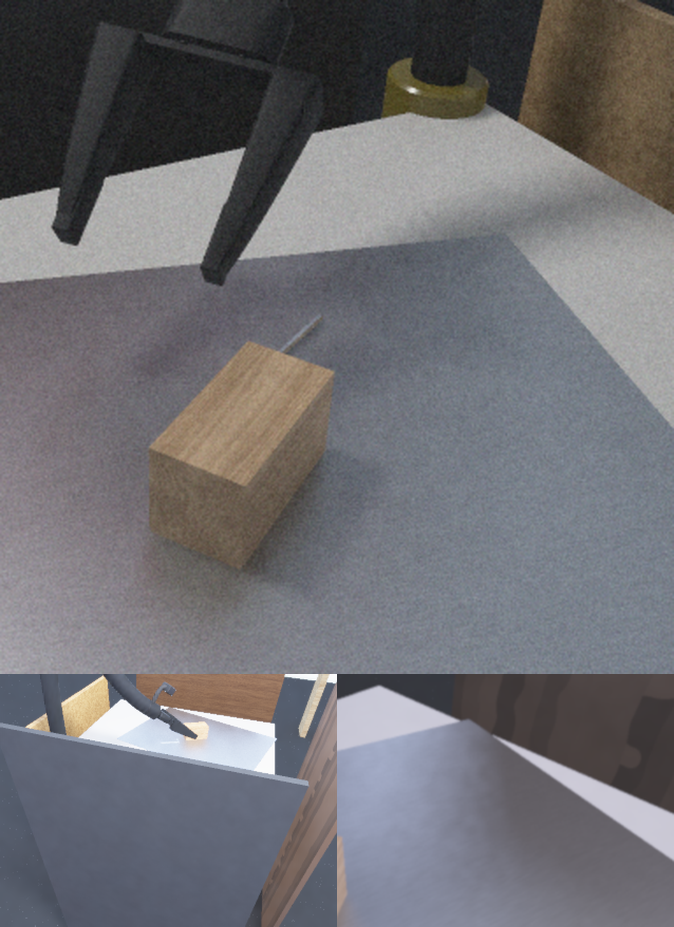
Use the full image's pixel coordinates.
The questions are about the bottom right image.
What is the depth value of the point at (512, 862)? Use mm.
338 millimetres
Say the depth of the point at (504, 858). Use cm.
34.1 centimetres
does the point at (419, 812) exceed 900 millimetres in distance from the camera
Nope
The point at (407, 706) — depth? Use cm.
53.6 centimetres
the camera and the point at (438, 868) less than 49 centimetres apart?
Yep
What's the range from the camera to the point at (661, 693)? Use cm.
57.8 centimetres
